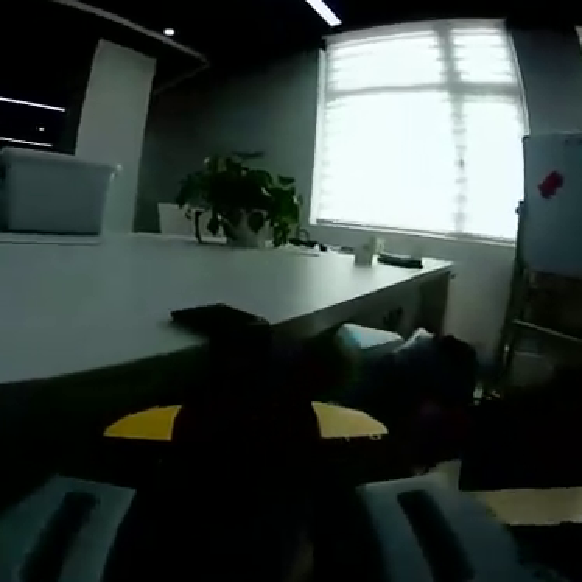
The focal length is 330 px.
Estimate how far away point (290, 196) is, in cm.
107.4
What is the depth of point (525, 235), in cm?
103.2
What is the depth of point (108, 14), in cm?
243.7
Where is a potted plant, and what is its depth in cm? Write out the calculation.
Location: (248, 203)
Edge pixels: (176, 199), (299, 199)
Size in the image = 299 - 176 = 123 px
Physical size ≈ 41.8 cm
Depth = focal length × physical size / size in the image = 330 × 41.8 / 123 = 112.1 cm
